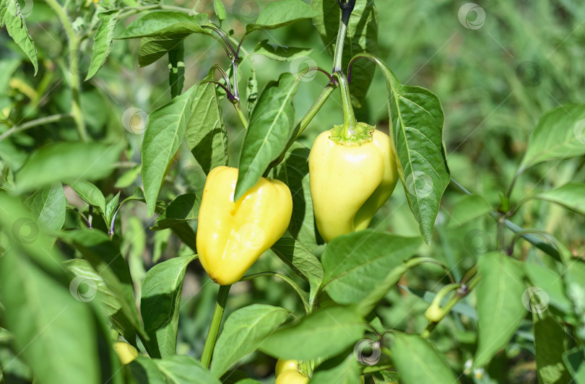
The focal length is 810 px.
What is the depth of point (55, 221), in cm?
60.4
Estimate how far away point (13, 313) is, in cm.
41.8
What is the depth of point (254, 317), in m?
0.581
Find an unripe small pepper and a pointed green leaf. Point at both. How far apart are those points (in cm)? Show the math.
Unripe small pepper: at (350, 175), depth: about 59.9 cm
Pointed green leaf: at (417, 147), depth: about 59.3 cm
Difference across the image: about 5.3 cm
Depth difference = 59.9 - 59.3 = 0.6 cm
Distance = sqrt(difference across the image^2 + depth difference^2) = sqrt(5.3^2 + 0.6^2) = 5.3 cm
